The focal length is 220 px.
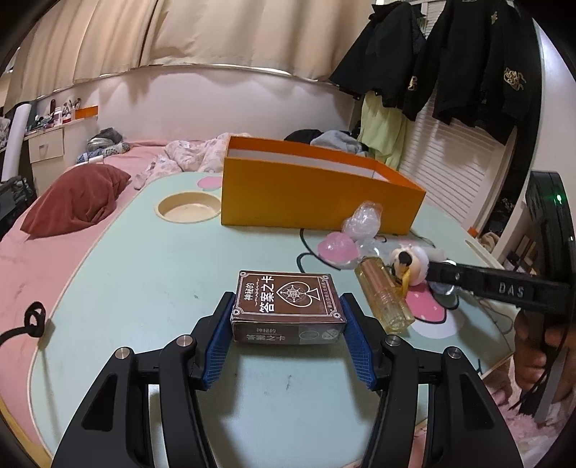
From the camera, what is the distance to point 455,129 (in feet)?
2.160

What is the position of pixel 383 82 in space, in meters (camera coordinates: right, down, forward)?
(0.456, -0.744, 0.763)

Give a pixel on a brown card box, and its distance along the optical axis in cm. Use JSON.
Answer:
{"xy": [286, 306], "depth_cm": 10.6}

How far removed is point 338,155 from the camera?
1.044 ft

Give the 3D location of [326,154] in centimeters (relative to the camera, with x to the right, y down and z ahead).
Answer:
(6.1, -13.1, 31.4)

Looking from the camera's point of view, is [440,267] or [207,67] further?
[207,67]

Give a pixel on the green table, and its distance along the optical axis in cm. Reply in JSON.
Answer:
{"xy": [144, 273], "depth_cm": 13.7}

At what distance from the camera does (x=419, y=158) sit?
899mm

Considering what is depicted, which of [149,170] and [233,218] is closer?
[233,218]

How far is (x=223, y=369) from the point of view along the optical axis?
9.8 centimetres

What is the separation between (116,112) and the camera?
3.215 feet

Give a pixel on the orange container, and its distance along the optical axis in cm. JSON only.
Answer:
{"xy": [309, 191], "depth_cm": 20.6}

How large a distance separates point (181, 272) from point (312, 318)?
0.102 metres

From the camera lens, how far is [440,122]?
73.3cm

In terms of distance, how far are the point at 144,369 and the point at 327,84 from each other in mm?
1696

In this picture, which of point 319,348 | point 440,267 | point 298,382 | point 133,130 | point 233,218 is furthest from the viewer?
point 133,130

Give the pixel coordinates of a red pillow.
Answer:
(76, 198)

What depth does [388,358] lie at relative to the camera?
0.068 metres

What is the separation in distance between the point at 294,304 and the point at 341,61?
158.1 cm

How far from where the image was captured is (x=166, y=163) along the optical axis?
74.0 cm

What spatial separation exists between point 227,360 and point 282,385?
3.1 cm
